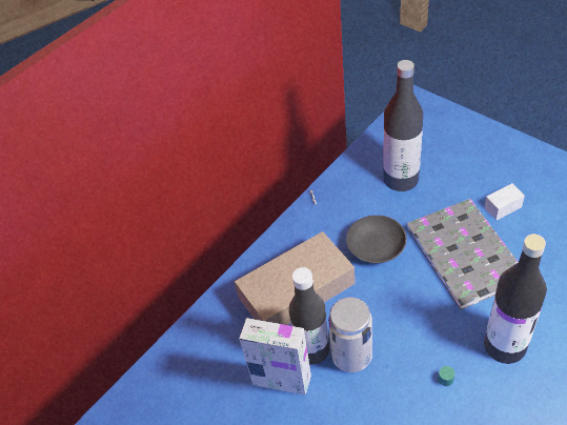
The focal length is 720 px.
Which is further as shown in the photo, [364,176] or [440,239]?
[364,176]

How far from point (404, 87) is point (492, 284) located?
0.399 meters

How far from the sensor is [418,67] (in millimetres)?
2726

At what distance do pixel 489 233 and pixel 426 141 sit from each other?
11.49 inches

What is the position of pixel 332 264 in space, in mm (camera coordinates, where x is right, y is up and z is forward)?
(91, -96, 1320)

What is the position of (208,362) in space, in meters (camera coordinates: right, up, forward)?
(-0.131, -0.265, 1.282)

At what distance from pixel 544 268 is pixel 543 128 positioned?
4.159ft

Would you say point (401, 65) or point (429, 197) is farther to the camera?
point (429, 197)

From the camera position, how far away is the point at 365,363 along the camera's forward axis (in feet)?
4.015

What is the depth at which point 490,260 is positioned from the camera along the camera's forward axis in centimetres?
133.8

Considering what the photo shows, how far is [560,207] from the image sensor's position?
1420 mm

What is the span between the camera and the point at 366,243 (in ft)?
4.619

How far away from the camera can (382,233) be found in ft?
4.657

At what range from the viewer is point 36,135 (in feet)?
3.869

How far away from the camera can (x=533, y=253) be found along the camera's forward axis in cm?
100.5

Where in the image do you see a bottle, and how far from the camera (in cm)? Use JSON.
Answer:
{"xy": [517, 305], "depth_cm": 107.6}

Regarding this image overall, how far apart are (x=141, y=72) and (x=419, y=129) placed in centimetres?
52.0

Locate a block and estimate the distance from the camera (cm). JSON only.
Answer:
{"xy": [504, 201], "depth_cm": 139.7}

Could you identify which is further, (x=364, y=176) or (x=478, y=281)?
(x=364, y=176)
